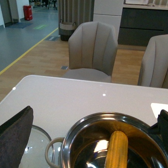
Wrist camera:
[INFO] TCP to the pot seen at <74, 140> along tool axis: 15 cm
[INFO] TCP to the corn seen at <116, 151> along tool axis: 14 cm
[INFO] wrist-cam vertical offset from the tool axis to the corn seen at <116, 151>: 24 cm down
[INFO] the pot seen at <74, 140> left/right of gripper: left
[INFO] Cam-frame TCP up/down to face the pot seen at <74, 140>: down
[INFO] sideways move to the corn seen at <116, 151>: 7 cm right
